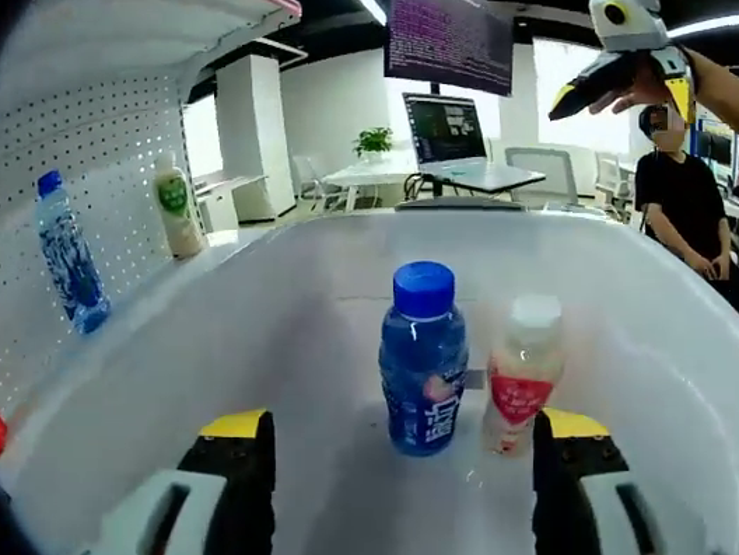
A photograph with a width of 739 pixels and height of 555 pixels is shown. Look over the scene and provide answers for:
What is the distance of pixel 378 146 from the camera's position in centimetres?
257.9

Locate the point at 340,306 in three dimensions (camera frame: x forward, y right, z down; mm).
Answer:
(277, -27, 27)

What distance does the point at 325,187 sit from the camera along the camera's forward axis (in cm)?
231.0

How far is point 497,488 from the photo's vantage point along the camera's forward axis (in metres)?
0.210

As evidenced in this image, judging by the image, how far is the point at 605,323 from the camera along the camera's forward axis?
18.6cm

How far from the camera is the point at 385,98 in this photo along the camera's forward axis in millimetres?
3895

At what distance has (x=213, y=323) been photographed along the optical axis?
0.159 metres

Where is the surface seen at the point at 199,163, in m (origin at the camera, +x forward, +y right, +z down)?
(4.485, -3.183, -2.044)

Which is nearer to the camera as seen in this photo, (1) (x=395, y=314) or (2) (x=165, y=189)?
(1) (x=395, y=314)

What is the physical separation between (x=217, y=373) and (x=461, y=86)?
90.8cm

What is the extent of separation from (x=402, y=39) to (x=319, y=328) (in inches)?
26.81

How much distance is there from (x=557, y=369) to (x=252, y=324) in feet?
0.732

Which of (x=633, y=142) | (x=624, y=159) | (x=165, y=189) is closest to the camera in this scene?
(x=165, y=189)

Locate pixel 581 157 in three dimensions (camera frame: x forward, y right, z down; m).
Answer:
(3.358, 3.170, -1.842)

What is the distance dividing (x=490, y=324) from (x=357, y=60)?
4880 millimetres

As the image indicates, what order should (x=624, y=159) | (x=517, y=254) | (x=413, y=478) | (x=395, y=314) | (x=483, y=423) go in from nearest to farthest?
(x=395, y=314) < (x=517, y=254) < (x=413, y=478) < (x=483, y=423) < (x=624, y=159)

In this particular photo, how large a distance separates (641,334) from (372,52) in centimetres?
493.0

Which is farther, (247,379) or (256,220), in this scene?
(256,220)

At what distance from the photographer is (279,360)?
0.685 feet

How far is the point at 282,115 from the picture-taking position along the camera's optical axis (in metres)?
3.972

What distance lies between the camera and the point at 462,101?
0.841 m

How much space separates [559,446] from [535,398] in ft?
0.477

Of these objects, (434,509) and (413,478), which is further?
(413,478)
